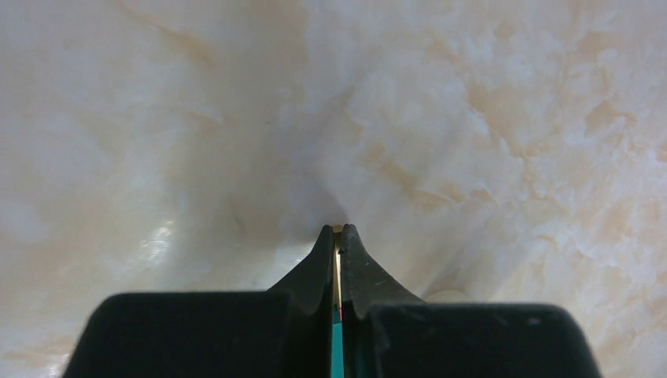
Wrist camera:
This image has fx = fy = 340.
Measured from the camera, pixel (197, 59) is 12 cm away.
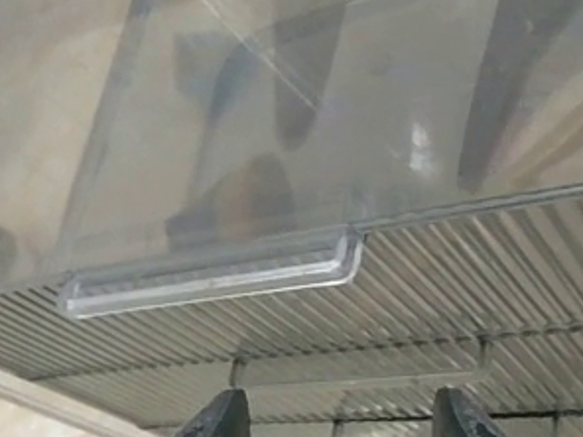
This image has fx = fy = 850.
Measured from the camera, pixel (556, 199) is 13 cm away.
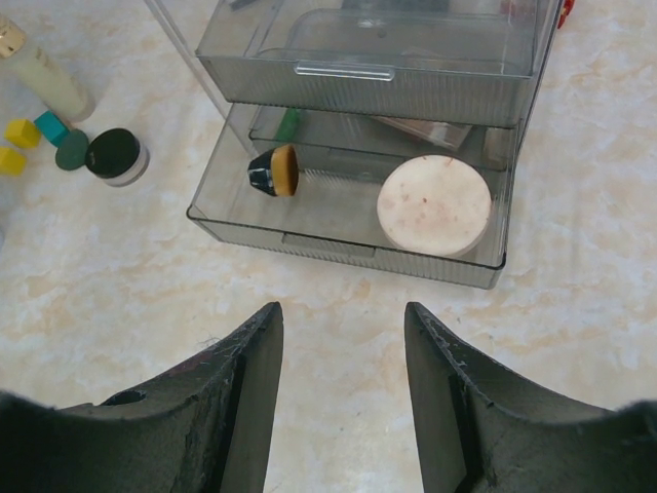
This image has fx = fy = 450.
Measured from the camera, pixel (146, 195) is 51 cm away.
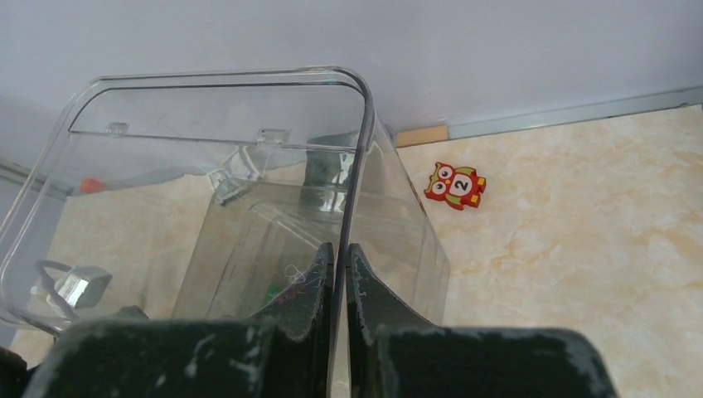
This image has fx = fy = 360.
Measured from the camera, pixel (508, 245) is 43 cm away.
